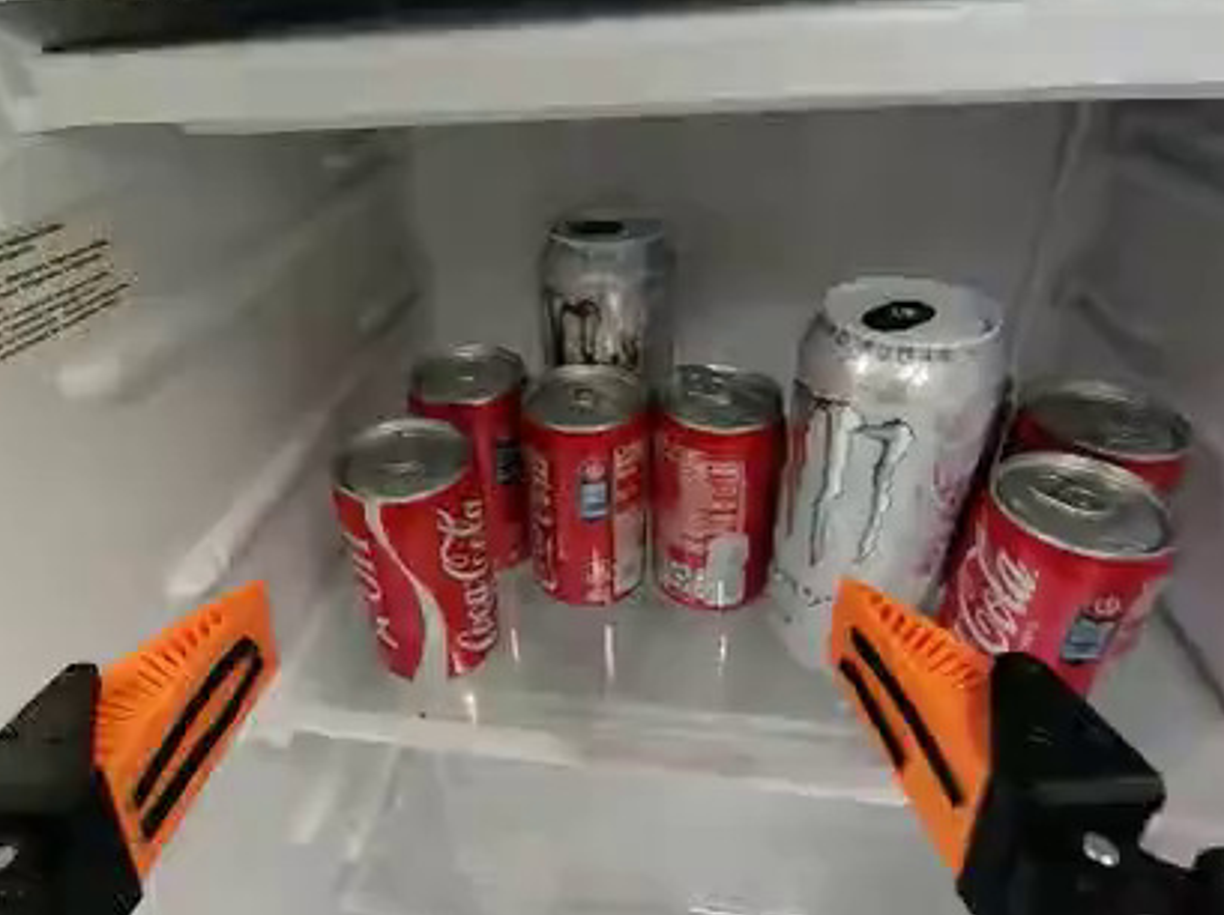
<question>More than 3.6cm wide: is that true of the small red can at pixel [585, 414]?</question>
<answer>yes</answer>
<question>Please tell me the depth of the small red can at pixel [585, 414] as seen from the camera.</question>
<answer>29.3cm</answer>
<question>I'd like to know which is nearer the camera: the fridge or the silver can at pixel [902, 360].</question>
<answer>the silver can</answer>
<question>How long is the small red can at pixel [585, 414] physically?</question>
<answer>10.9cm</answer>
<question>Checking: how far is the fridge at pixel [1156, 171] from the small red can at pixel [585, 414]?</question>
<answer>28.5cm</answer>
